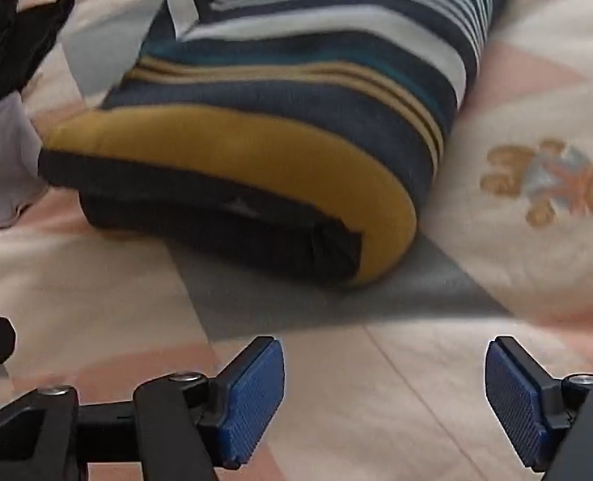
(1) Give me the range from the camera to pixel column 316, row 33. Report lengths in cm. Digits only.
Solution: 29.9
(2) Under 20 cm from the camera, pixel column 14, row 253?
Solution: no
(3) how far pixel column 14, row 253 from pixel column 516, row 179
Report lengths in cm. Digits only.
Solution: 30.7
